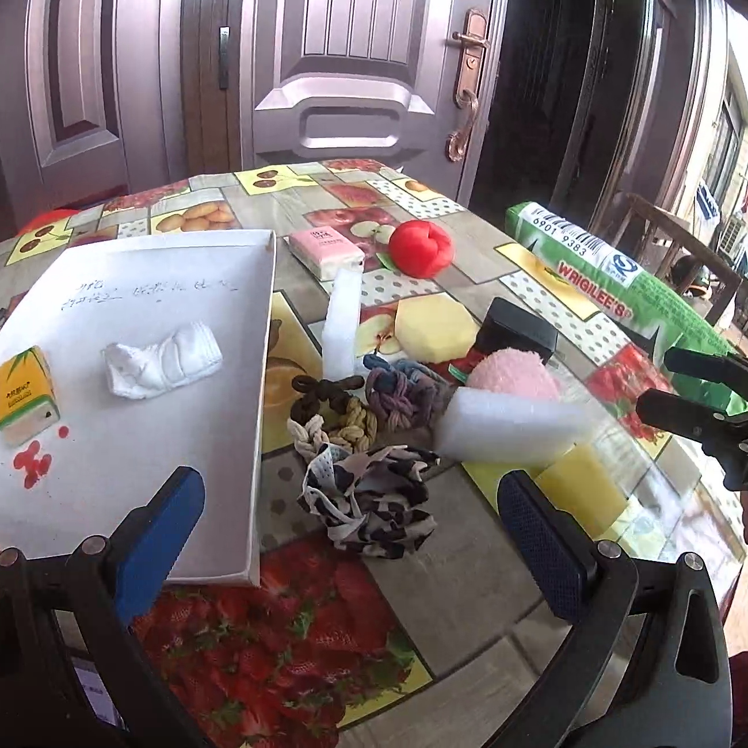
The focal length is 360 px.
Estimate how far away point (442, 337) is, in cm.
26.0
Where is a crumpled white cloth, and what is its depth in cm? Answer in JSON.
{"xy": [159, 365], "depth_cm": 20.8}
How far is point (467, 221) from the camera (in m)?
0.480
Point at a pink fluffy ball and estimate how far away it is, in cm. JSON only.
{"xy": [513, 374], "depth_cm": 21.9}
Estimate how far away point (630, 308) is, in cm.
49.7
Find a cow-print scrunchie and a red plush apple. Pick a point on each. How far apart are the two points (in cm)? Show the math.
Cow-print scrunchie: at (372, 500), depth ≈ 15.8 cm
Red plush apple: at (421, 247), depth ≈ 33.0 cm
Offset across the image ≈ 19.5 cm
Depth offset = 33.0 − 15.8 = 17.2 cm
Distance = √(offset across the image² + depth offset²) = √(19.5² + 17.2²) = 26.0 cm
